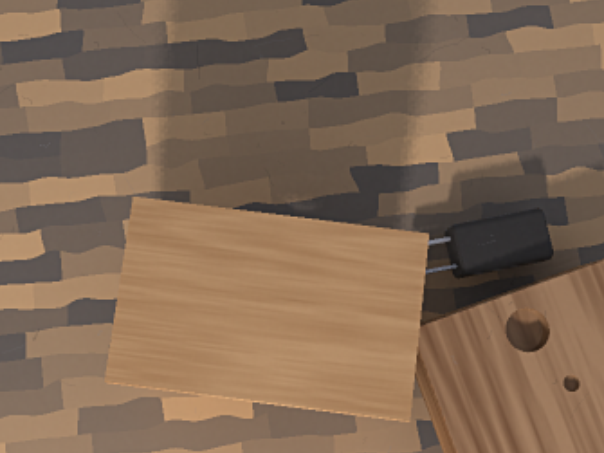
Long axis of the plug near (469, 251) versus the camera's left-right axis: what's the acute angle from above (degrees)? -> roughly 11 deg
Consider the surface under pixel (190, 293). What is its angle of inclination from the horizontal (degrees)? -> roughly 0 deg
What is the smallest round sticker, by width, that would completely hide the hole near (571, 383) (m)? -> roughly 0.007 m
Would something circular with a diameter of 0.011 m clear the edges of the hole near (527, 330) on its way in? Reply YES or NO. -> YES
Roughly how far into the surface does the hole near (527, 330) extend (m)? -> roughly 0.009 m
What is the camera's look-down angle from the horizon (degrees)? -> roughly 81 deg
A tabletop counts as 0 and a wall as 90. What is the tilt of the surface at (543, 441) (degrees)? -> roughly 0 deg
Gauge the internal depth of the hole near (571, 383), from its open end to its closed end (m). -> roughly 0.004 m
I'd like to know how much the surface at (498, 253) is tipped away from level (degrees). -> roughly 2 deg
